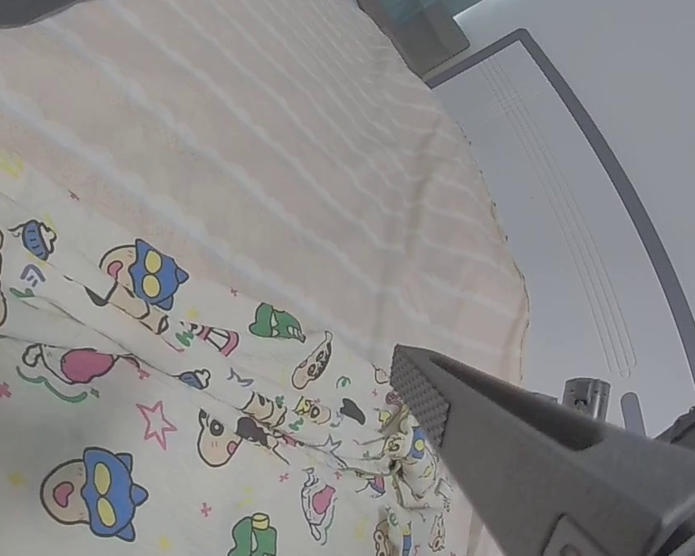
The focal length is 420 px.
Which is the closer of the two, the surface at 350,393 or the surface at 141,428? the surface at 141,428
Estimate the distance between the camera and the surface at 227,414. That's 25.2 centimetres.
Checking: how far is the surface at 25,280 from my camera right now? It's about 14.8 centimetres away.
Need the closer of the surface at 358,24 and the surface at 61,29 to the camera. The nearer one is the surface at 61,29.
